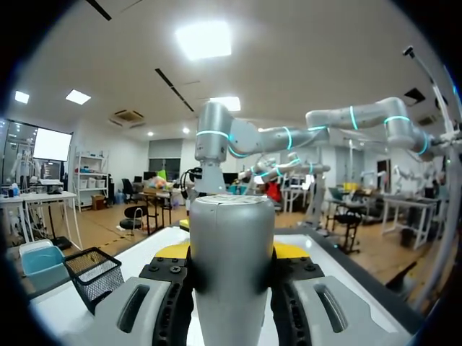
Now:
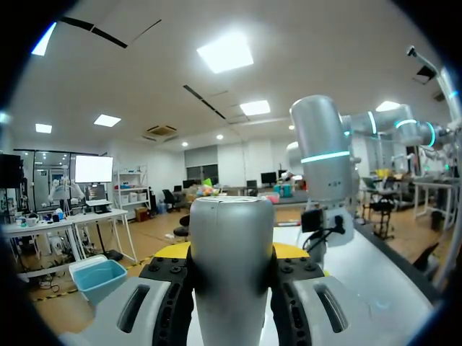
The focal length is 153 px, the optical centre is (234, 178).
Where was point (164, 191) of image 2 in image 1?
[123, 180]
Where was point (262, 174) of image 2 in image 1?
[224, 174]
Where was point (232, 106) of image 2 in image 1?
[202, 98]
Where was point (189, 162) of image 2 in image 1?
[153, 153]
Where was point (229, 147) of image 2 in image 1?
[194, 142]
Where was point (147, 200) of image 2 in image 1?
[105, 188]
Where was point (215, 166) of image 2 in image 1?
[178, 160]
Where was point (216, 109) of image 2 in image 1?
[185, 99]
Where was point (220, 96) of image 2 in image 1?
[191, 85]
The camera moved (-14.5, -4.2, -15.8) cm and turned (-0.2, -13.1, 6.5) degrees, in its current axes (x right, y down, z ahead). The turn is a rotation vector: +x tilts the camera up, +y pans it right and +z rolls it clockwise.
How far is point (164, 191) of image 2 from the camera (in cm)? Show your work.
Same point in image 1: (123, 180)
Lens distortion: too large to triangulate
Estimated depth ~ 508.8 cm
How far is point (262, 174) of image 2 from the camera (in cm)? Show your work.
Same point in image 1: (224, 174)
Lens distortion: small
With the camera's turn undone = (224, 174) rotated by (0.2, 13.1, -6.5) degrees = (259, 173)
Shift in x = 259 - 262 = -3 px, too small to triangulate
Estimated depth ~ 502.1 cm
